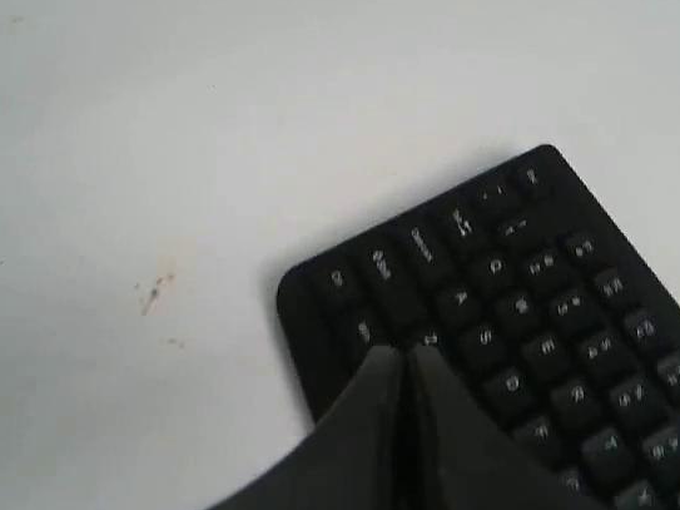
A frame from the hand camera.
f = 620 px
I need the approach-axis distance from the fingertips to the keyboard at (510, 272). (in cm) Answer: 12.8cm
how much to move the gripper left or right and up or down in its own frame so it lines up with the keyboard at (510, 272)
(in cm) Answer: 4.6cm right / 2.1cm down
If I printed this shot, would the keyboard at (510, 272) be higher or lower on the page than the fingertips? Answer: higher
